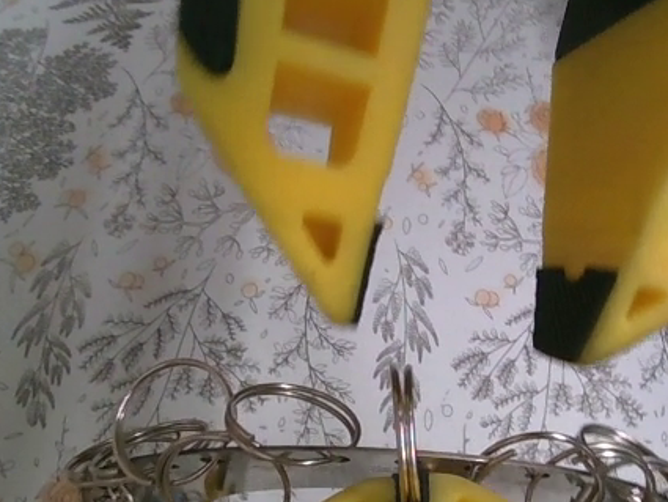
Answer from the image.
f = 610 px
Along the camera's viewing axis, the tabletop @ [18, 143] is 40.8 centimeters out.
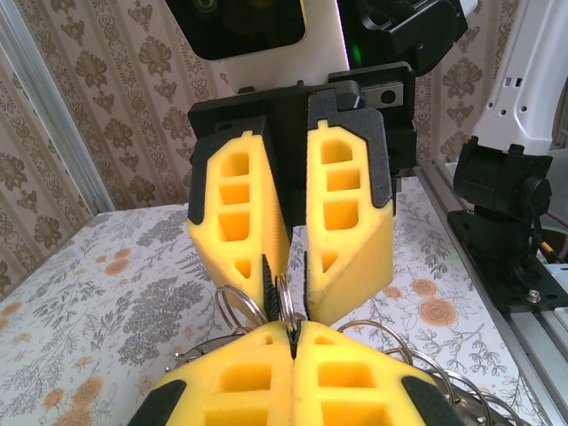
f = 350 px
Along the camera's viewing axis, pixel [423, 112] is 66.5 centimeters out.
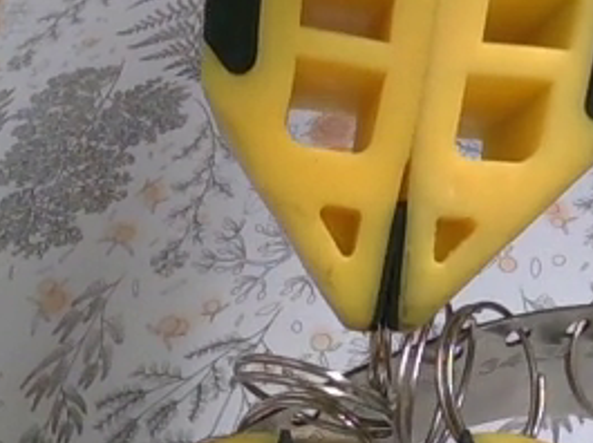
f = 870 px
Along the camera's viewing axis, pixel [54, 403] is 37.6 centimeters out.
